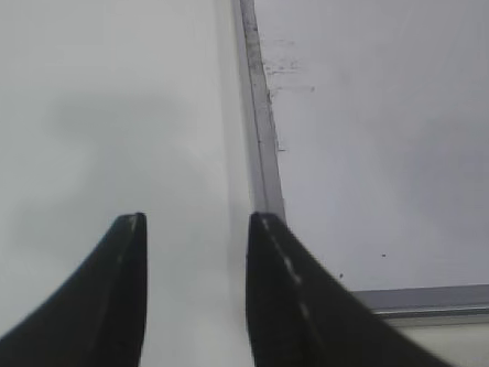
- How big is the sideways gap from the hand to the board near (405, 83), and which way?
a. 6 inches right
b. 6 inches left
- a
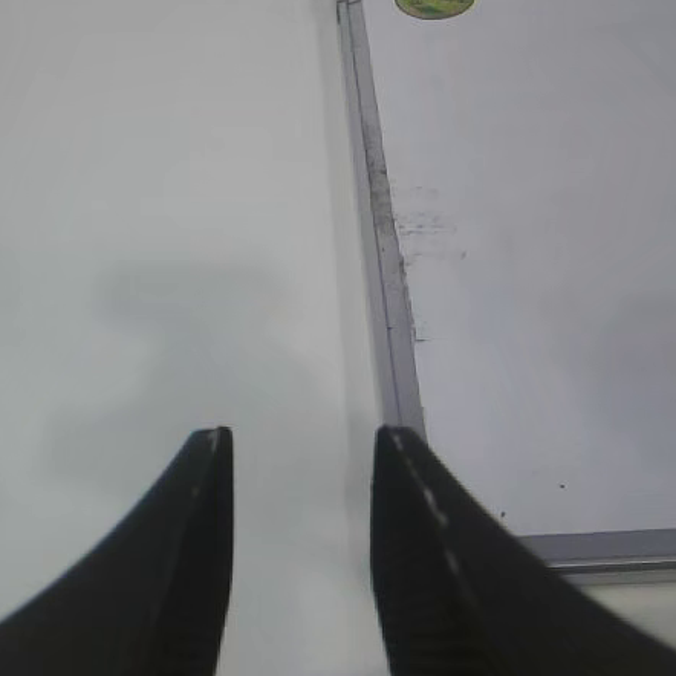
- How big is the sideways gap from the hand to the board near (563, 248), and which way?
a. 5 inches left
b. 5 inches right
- b
